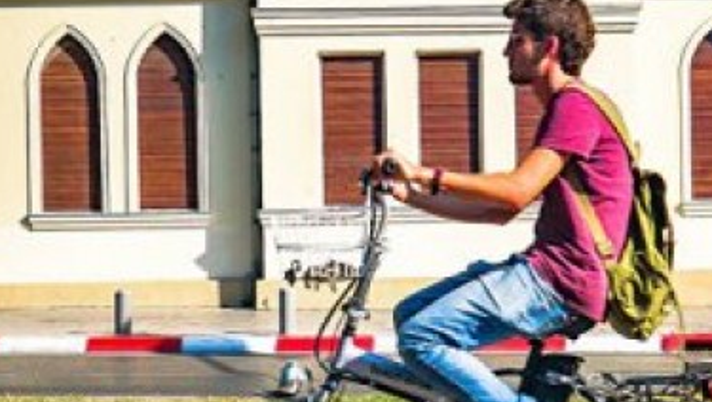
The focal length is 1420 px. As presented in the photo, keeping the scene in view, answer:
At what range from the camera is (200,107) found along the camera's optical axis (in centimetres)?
2095

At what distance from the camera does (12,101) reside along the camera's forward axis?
68.5 ft

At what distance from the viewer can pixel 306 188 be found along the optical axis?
803 inches

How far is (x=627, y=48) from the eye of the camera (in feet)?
67.2

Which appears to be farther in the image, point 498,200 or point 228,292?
point 228,292

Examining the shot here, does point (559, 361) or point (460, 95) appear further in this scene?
point (460, 95)

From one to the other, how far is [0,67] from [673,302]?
56.5 ft

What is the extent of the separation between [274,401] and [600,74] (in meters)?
15.8

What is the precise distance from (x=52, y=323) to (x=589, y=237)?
13994 millimetres

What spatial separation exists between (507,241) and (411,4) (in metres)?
3.70

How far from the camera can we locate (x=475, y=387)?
4.81 metres

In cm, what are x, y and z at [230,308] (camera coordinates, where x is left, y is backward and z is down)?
(181, -2046, 155)

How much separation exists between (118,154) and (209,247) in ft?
6.28

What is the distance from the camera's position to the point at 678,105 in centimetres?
2133

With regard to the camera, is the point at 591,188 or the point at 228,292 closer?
the point at 591,188

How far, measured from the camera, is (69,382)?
1177 cm

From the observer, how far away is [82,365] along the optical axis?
44.0 ft

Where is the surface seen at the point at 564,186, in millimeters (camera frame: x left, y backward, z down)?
(-724, -4904, -49)

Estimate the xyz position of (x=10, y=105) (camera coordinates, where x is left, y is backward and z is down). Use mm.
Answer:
(5069, -20850, -1406)

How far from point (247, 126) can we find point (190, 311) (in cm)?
304

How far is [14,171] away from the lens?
20.8 metres
